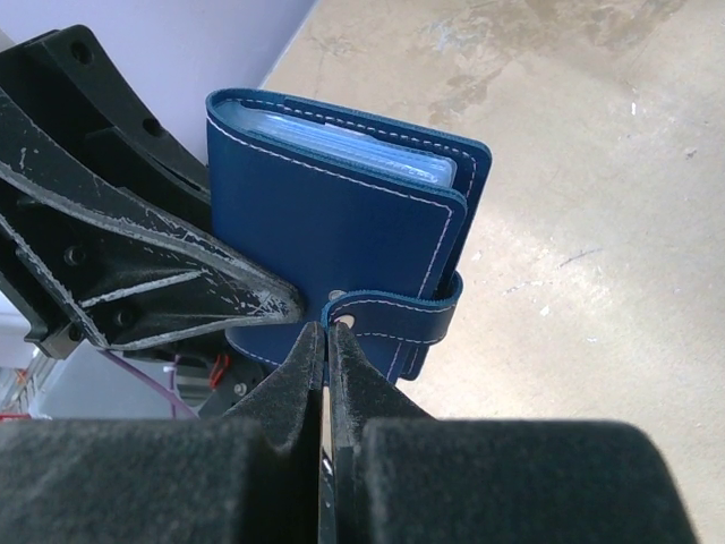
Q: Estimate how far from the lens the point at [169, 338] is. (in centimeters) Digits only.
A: 17.3
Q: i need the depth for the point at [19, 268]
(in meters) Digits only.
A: 0.161
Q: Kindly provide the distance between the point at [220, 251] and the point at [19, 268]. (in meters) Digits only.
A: 0.074
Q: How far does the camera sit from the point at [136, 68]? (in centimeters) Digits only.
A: 61.2
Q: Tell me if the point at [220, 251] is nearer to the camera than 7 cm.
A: no
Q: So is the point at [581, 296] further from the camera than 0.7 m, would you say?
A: no
